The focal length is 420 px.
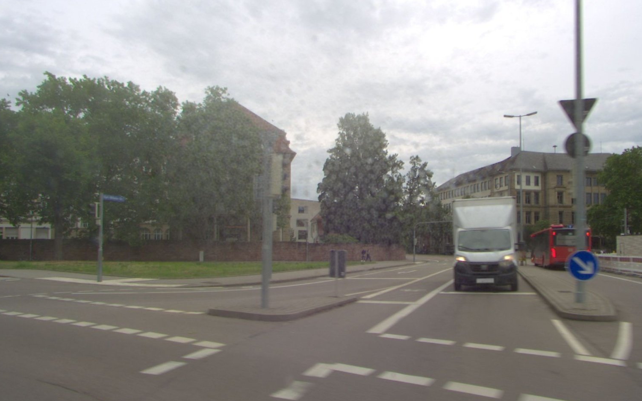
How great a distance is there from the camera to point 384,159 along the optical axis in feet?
206

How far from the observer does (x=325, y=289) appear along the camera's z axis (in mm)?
15303

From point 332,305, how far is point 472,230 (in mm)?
7016

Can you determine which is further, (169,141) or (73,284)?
(169,141)

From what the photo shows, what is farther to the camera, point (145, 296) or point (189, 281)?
point (189, 281)

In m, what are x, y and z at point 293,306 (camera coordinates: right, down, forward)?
(-0.60, 2.23, 9.11)

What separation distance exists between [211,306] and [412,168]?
5567 cm

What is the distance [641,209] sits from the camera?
72.4 m

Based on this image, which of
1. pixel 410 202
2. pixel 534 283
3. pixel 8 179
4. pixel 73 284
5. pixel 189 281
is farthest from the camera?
pixel 410 202

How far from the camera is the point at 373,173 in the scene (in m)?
64.3

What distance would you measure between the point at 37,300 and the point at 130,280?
22.6 ft

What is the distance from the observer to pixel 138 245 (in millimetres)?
47696

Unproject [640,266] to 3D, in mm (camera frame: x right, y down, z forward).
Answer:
(17733, 3490, 21853)

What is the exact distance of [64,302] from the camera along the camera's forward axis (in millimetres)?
11163

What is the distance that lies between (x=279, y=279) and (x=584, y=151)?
1483cm

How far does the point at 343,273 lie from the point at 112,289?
861cm

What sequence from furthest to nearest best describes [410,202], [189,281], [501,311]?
1. [410,202]
2. [189,281]
3. [501,311]

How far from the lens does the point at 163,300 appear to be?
11736 millimetres

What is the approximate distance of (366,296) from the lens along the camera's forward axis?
12.4 m

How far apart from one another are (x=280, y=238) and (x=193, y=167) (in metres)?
19.9

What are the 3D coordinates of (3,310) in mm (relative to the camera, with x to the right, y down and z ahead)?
(-7331, 2475, 10172)

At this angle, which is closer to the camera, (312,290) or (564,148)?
(564,148)

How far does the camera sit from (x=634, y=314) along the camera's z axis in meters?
8.07
